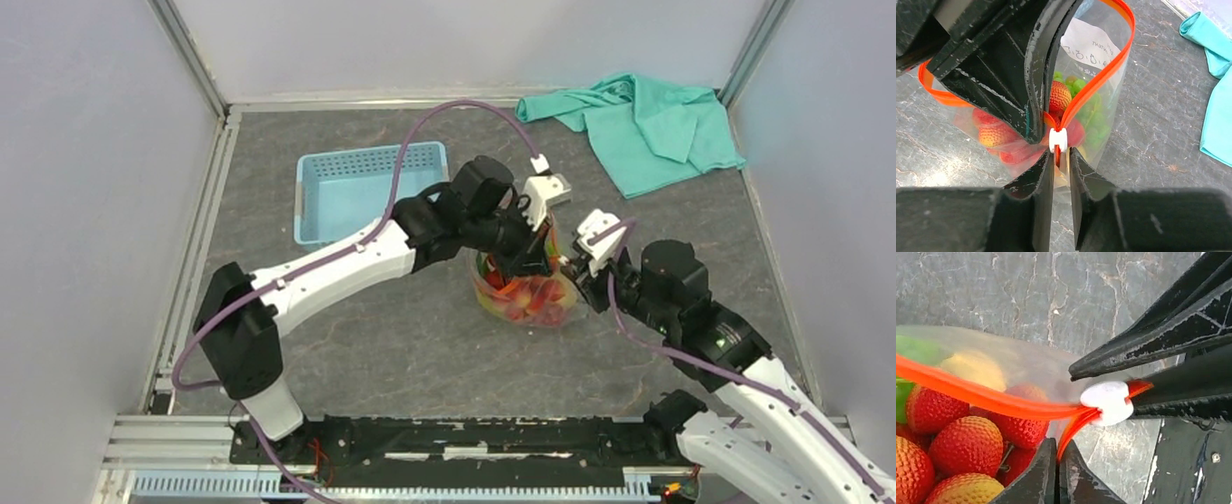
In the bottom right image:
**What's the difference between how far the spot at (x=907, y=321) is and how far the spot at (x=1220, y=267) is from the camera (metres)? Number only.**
0.197

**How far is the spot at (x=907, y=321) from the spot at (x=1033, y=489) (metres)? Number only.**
0.275

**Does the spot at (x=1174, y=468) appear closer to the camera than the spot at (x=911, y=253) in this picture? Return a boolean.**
False

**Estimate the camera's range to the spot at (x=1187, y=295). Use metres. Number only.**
0.134

